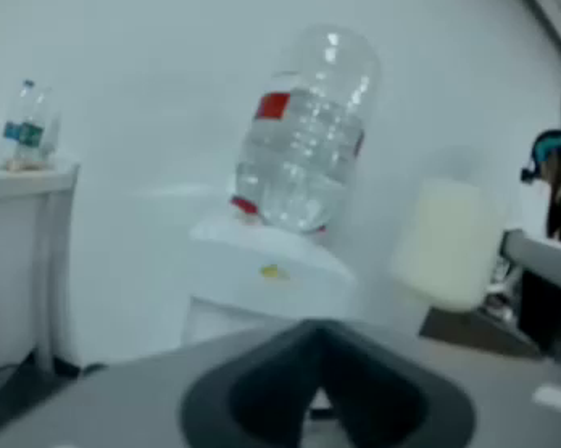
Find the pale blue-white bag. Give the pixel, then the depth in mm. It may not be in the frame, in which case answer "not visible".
not visible
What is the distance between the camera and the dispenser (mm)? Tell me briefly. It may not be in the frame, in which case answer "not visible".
I'd say 418 millimetres.
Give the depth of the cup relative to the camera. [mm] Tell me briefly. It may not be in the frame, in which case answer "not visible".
It's 142 millimetres away.
